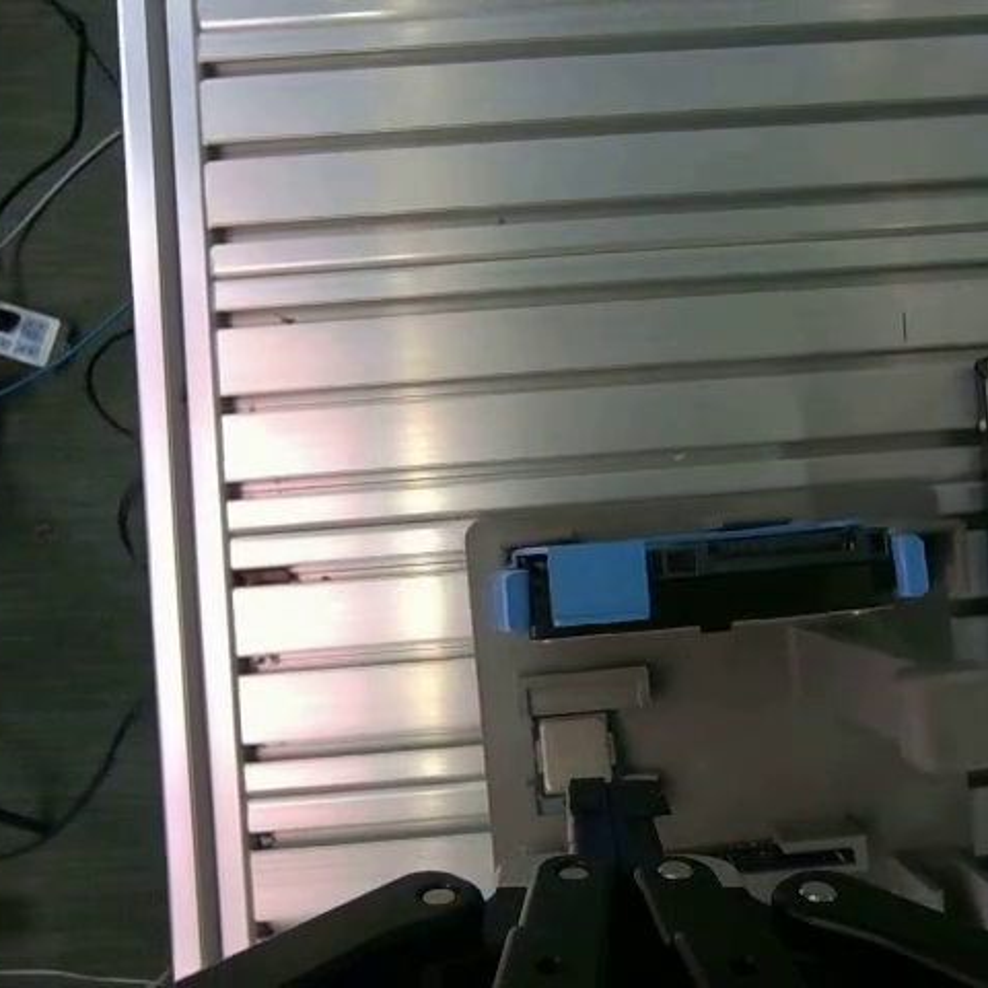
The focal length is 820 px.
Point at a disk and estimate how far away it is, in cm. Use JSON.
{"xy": [707, 583], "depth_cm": 22.2}
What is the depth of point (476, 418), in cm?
37.9
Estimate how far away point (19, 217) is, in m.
1.220
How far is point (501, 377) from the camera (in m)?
0.381
